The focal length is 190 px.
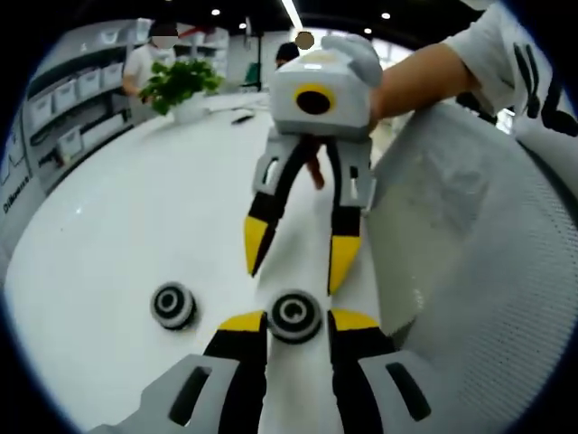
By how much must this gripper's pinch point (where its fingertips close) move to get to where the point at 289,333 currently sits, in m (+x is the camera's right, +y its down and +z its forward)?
(-0.007, 0.019, 0.003)

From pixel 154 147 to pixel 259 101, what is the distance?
69.4cm

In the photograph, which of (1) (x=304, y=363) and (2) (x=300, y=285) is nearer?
(1) (x=304, y=363)

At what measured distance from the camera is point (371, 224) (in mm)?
261

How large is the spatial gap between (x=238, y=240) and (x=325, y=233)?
9.7 cm

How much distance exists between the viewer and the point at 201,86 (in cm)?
54.9

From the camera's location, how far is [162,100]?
1.611 feet

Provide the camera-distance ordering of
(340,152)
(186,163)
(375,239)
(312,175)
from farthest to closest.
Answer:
(186,163), (375,239), (312,175), (340,152)

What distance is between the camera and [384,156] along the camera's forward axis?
0.26 metres

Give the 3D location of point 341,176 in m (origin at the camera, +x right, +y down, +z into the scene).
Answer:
(0.037, -0.035, 0.142)

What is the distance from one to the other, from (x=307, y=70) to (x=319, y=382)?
21.0cm

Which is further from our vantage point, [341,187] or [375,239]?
[375,239]

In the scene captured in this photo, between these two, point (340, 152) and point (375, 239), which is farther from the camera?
point (375, 239)

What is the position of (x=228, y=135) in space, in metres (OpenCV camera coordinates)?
(-0.179, -0.239, 0.468)

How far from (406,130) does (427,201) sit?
0.11m

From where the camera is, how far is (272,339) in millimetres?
129

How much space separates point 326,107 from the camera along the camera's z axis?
0.364 ft

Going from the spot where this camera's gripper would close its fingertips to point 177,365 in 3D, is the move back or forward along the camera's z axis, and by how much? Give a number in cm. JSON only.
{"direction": "back", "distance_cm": 6.8}

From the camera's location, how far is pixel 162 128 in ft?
2.00

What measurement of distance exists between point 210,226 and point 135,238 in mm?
113

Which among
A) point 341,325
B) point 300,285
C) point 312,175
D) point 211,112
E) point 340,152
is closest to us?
point 341,325

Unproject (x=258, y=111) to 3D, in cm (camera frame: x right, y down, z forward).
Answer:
(-15.0, -47.0, 71.2)

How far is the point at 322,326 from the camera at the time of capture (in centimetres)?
13.9

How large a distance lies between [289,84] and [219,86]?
723mm

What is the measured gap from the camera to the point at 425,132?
188mm

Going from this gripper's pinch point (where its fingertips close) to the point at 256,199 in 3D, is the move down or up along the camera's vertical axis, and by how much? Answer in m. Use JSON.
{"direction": "up", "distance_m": 0.077}

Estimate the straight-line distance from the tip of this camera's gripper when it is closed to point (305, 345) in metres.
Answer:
0.04
